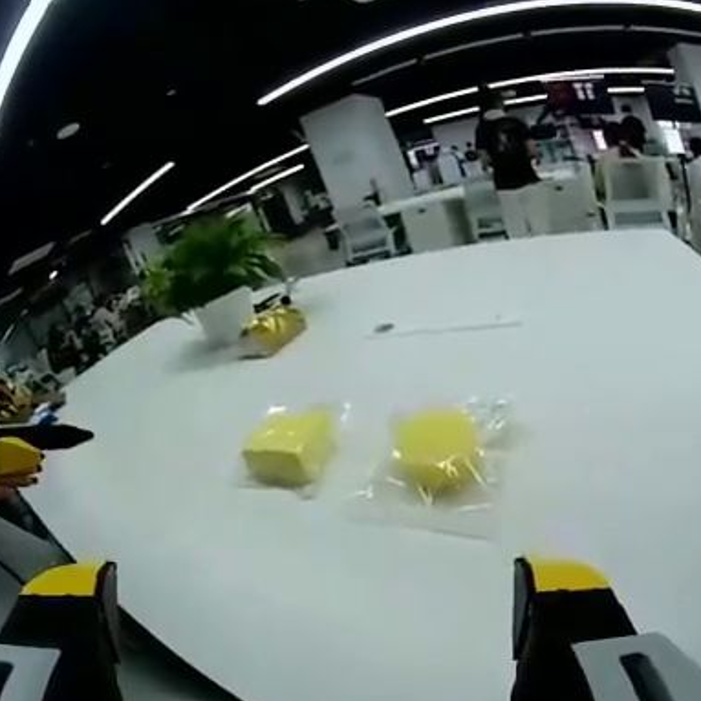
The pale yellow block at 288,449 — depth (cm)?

39.6cm

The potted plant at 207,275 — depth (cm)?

88.0cm

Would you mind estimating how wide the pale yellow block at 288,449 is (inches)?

3.9in

